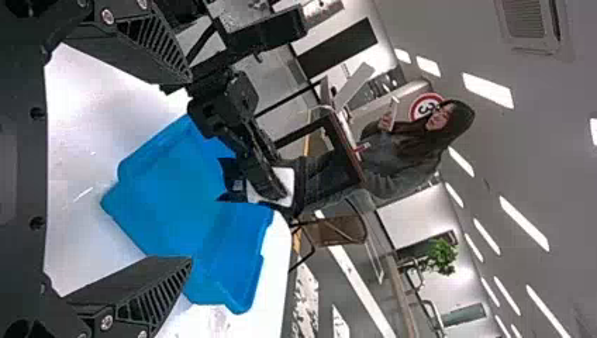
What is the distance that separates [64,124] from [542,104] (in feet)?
12.47

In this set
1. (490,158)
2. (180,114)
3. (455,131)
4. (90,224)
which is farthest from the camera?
(490,158)

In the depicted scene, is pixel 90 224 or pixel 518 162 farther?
pixel 518 162

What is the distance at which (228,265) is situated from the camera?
47.0 cm

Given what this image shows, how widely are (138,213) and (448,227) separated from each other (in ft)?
27.21

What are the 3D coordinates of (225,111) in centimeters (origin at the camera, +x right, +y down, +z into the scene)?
(-8.2, -6.0, 32.7)

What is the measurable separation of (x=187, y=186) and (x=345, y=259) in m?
4.09

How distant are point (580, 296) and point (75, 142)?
218.85 inches

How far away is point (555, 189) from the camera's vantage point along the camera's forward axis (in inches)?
135.57

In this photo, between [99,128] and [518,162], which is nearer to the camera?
[99,128]

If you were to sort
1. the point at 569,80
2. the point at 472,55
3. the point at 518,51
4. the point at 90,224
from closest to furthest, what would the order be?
the point at 90,224 < the point at 569,80 < the point at 518,51 < the point at 472,55

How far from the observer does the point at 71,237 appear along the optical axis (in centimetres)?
29.5

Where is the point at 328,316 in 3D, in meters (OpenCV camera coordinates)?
(0.253, 1.434, 2.939)

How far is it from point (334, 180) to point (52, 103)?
4.156 feet

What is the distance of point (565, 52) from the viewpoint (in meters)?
2.41

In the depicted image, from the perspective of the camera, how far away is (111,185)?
0.36 meters

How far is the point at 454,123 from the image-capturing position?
150.8 cm

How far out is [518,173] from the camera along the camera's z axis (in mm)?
4075

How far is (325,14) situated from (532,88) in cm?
454.2

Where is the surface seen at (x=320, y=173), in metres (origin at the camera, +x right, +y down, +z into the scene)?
(0.092, 0.032, 1.599)

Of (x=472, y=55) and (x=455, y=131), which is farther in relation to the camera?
(x=472, y=55)

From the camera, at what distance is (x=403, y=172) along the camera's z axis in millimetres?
1569

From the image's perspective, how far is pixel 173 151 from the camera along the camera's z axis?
0.51 meters
